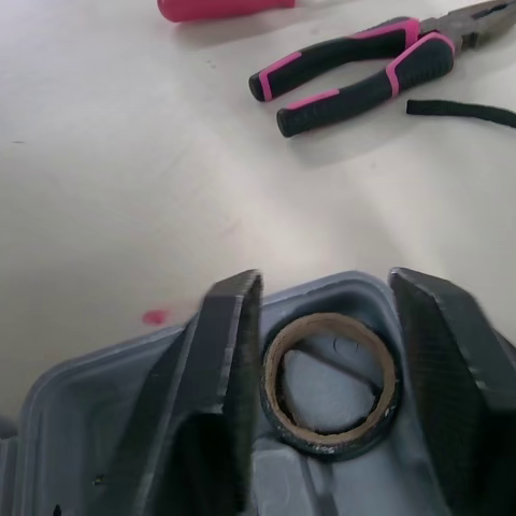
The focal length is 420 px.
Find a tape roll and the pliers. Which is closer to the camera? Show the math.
Tape roll: pixel (345, 445), depth ~ 11.4 cm
Pliers: pixel (425, 47), depth ~ 19.4 cm
Depths: 11.4 < 19.4
Answer: tape roll
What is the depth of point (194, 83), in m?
0.246
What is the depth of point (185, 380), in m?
0.061
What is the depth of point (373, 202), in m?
0.179
